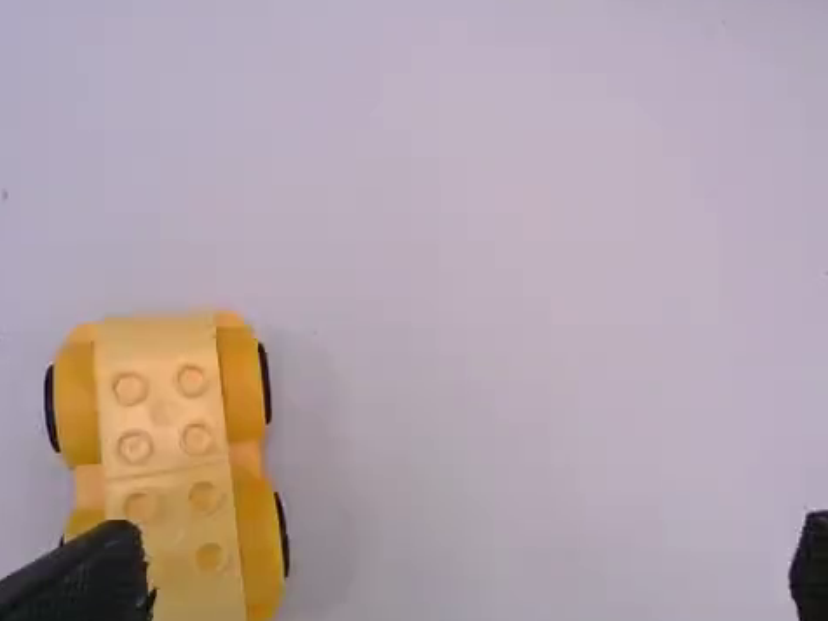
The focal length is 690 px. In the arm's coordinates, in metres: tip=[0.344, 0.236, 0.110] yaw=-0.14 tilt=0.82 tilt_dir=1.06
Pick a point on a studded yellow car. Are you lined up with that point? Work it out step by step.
Studded yellow car: at (156, 400)
Going straight down, the gripper lands at: (314, 534)
Offset right in the image ≈ -0.051 m
Offset up in the image ≈ 0.035 m
Image right, in the arm's axes = (cos(yaw), sin(yaw)) = (cos(-0.14), sin(-0.14)) = (0.990, -0.140)
Image up, in the arm's axes = (-sin(yaw), cos(yaw)) = (0.140, 0.990)
Move = offset right * image right + offset up * image up = -0.051 * (0.990, -0.140) + 0.035 * (0.140, 0.990) = (-0.046, 0.042) m
Goal = tip + move = (0.344, 0.236) + (-0.046, 0.042) = (0.298, 0.278) m
Length of the move = sqrt((-0.046)^2 + 0.042^2) = 0.062 m
Lined up (within 0.02 m)? 0.062 >= 0.02, so no
